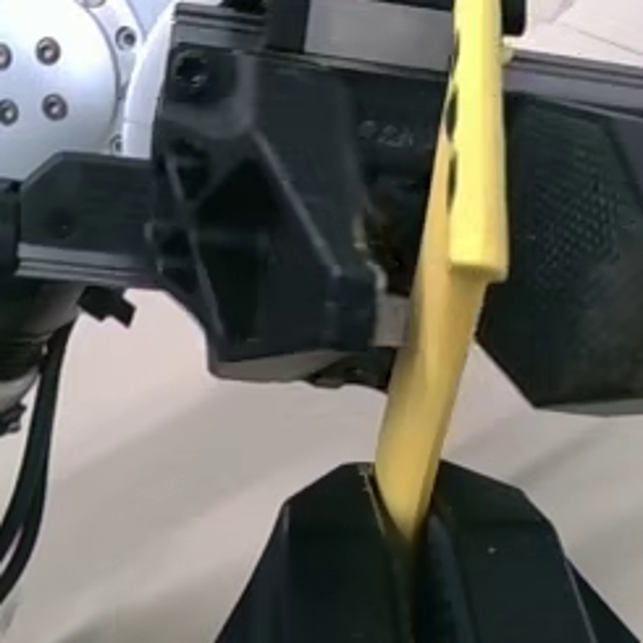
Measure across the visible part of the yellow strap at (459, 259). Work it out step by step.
Actual size ≈ 4.4 cm
Endpoints: (410, 542), (501, 25)
Size in the image = √((501 - 410)² + (542 - 25)²) = 525 px
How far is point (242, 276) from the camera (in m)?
0.128
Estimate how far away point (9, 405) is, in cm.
29.4
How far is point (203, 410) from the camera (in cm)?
44.0
